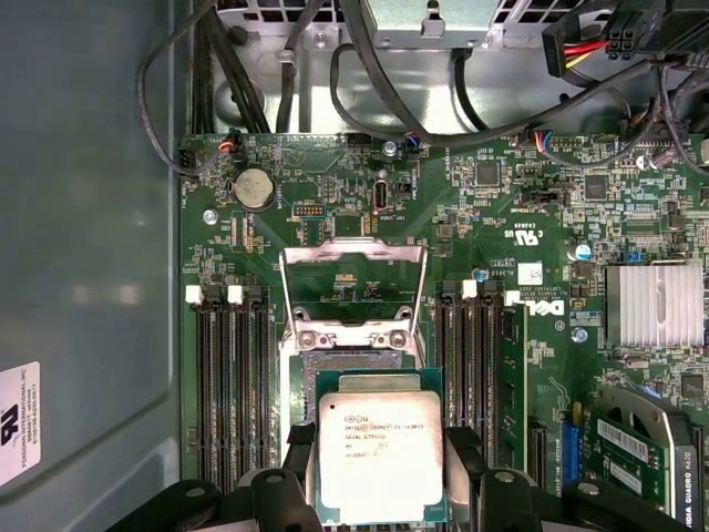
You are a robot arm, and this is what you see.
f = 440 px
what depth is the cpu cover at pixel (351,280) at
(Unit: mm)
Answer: 231
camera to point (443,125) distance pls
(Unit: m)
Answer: 0.245
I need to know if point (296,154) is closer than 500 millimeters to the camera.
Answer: yes
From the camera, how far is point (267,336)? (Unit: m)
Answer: 0.228
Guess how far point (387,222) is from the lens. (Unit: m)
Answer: 0.231
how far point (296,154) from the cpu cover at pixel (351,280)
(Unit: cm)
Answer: 7.3
